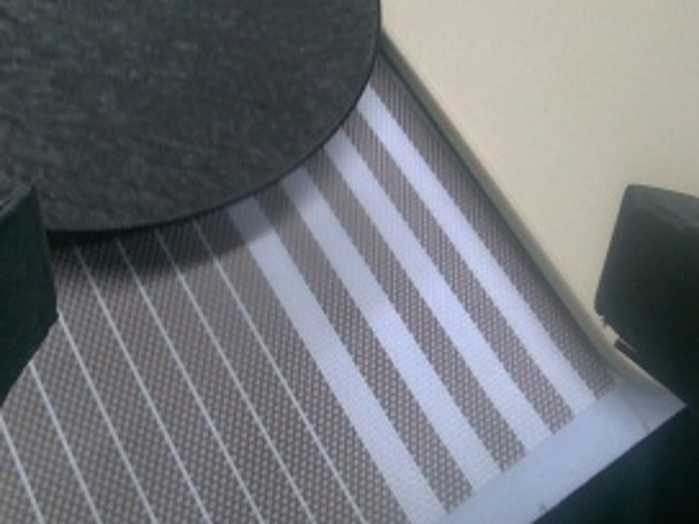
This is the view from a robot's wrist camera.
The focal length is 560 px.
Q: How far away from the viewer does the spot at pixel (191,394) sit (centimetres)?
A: 16.5 cm
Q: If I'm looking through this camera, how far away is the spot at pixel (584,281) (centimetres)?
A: 21.4 cm
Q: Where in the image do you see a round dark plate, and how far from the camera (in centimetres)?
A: (65,65), 18.6 cm
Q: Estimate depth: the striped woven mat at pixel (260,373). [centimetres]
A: 17.3 cm
